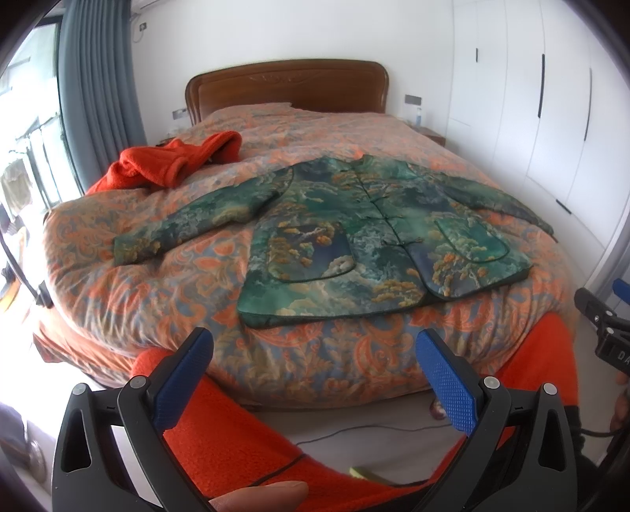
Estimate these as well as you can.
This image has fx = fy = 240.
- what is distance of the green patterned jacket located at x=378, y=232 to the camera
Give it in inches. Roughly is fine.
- About 17 inches.
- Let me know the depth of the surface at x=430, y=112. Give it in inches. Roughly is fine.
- About 74 inches.
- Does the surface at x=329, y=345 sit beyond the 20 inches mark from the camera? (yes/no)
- No.
